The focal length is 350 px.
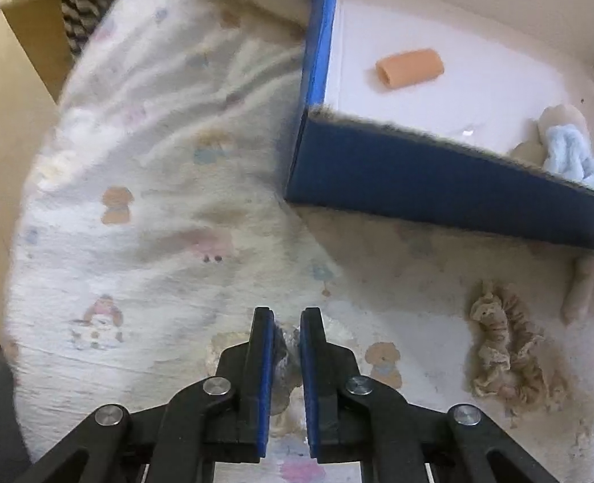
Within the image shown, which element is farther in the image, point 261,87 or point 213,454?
point 261,87

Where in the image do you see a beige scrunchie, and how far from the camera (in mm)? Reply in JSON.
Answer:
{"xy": [507, 345], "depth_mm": 185}

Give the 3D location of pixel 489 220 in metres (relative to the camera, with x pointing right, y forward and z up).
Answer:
(0.110, 0.181, 0.011)

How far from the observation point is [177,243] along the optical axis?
18.9 centimetres

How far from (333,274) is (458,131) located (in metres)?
0.142

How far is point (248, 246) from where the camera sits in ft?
0.634

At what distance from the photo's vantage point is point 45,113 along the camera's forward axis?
80.0 cm

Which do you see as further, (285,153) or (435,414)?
(285,153)

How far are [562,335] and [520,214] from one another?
0.116 m

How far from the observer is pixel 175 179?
0.202 metres

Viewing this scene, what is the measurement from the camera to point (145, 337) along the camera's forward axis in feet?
0.545

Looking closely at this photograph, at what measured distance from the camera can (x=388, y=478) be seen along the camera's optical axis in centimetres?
5.3

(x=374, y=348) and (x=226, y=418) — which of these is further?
(x=374, y=348)

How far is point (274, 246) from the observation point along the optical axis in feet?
0.638

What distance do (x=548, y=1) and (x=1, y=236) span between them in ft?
3.747

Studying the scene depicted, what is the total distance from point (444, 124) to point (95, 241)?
0.796 ft

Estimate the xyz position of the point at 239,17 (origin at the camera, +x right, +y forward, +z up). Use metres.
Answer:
(-0.050, 0.267, 0.200)

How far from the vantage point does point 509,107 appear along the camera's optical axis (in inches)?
9.33
